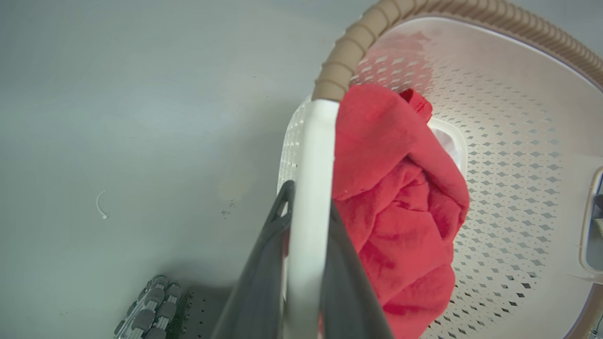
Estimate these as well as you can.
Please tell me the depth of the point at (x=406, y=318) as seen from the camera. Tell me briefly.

Looking through the camera, the point at (x=406, y=318) is about 5.4 in away.

